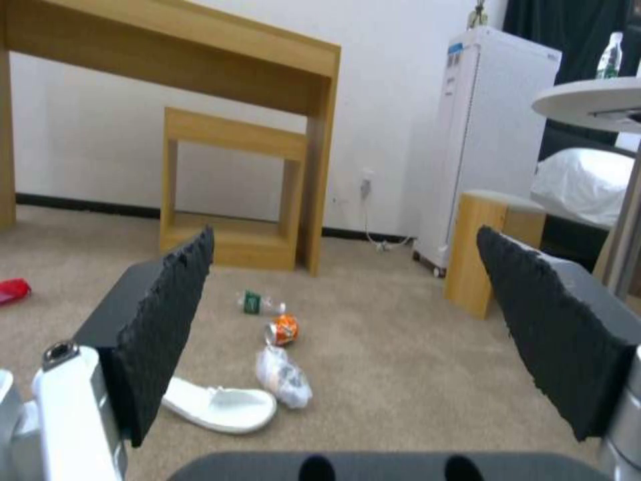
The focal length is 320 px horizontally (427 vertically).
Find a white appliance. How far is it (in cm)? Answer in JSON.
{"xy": [488, 132], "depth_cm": 175.0}
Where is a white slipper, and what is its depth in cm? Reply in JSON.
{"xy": [237, 411], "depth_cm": 68.3}
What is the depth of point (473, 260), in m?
1.48
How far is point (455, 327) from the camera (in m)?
1.33
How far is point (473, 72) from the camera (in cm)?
167.6
